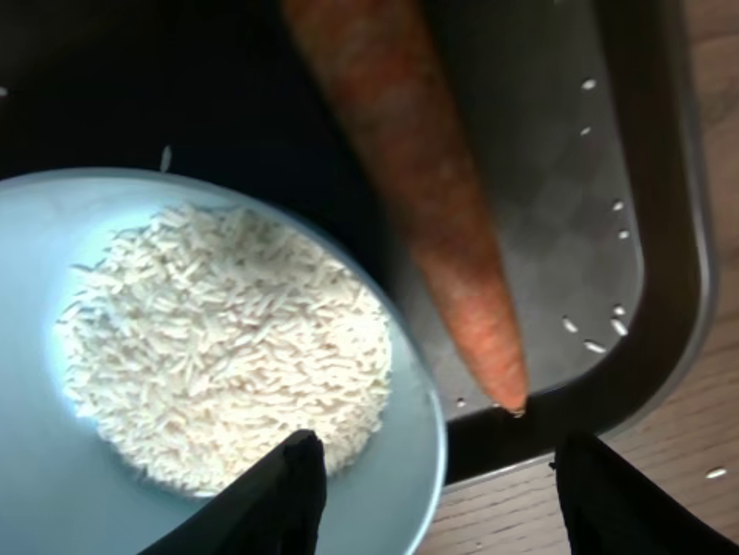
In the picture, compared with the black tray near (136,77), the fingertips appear lower.
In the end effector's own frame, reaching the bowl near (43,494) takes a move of 100 mm to the left, 34 mm down and 19 mm forward.
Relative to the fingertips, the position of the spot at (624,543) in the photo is lower.
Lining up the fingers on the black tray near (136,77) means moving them 72 mm to the left and 63 mm up.
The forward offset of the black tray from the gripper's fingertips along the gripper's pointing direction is 59 mm.
